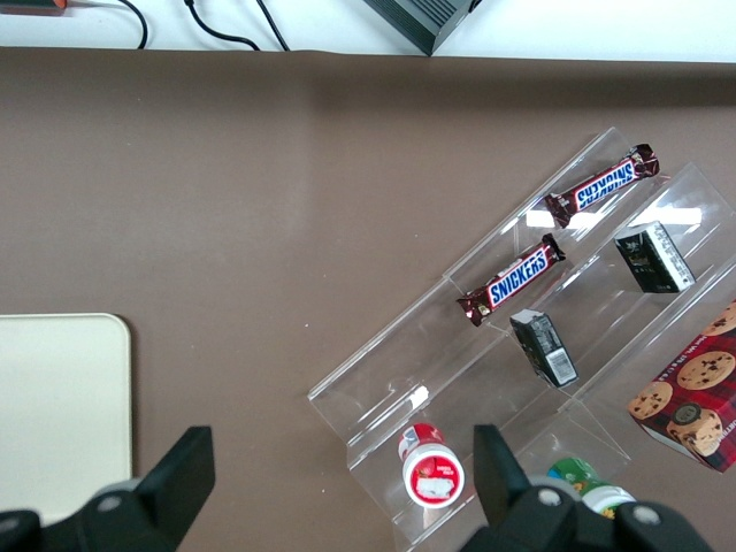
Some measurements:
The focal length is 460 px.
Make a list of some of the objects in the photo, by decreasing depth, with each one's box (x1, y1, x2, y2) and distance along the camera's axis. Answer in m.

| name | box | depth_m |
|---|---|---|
| clear plastic tray | [309, 129, 736, 550] | 0.594 |
| Snickers candy bar | [544, 144, 659, 228] | 0.558 |
| Snickers candy bar | [457, 233, 565, 327] | 0.514 |
| small black box | [614, 221, 695, 293] | 0.448 |
| small black box | [511, 309, 578, 388] | 0.442 |
| white bottle with red cap | [398, 423, 465, 508] | 0.388 |

